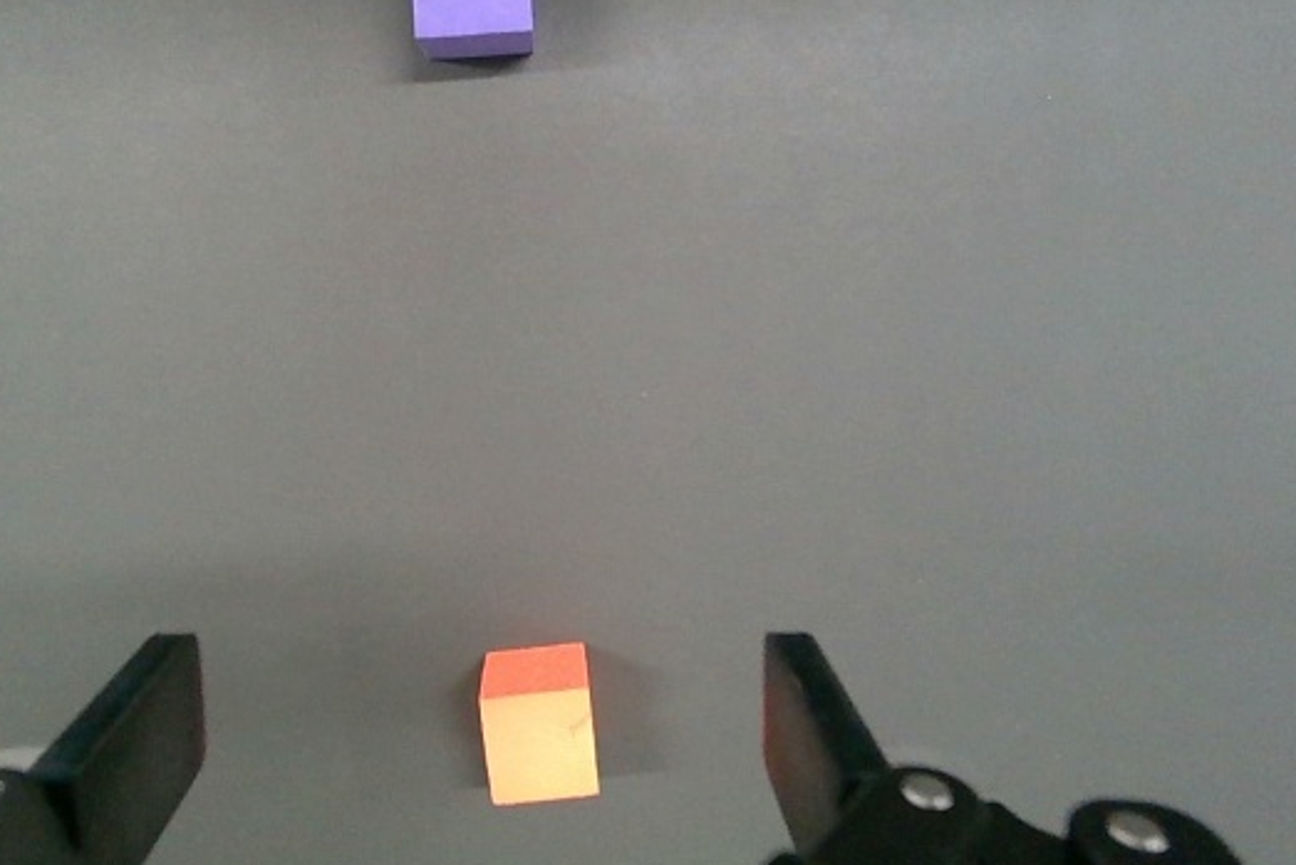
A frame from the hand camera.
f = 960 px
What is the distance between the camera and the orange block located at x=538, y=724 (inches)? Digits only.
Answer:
20.9
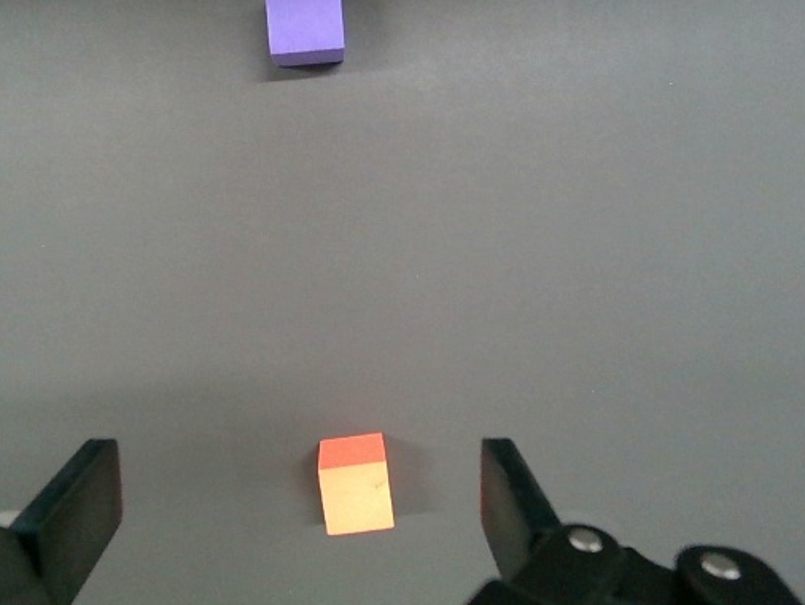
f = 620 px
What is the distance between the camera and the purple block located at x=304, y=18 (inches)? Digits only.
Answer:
19.8
